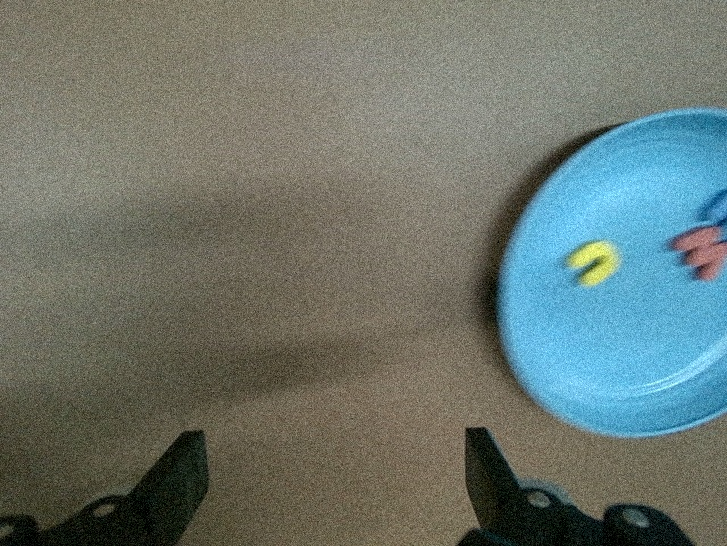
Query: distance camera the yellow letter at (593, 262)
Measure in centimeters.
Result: approximately 26.5 centimetres
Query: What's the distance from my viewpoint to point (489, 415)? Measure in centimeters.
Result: approximately 29.6 centimetres
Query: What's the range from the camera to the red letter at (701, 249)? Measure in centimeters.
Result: approximately 26.5 centimetres
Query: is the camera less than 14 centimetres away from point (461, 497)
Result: no
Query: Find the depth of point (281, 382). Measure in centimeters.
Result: approximately 28.0 centimetres
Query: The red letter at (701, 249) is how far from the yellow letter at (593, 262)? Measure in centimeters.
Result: approximately 6.7 centimetres
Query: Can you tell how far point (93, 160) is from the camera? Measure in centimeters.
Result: approximately 24.1 centimetres
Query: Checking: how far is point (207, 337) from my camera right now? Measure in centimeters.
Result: approximately 27.0 centimetres
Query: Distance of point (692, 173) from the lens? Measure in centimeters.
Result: approximately 25.8 centimetres
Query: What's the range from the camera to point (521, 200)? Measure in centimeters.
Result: approximately 26.1 centimetres
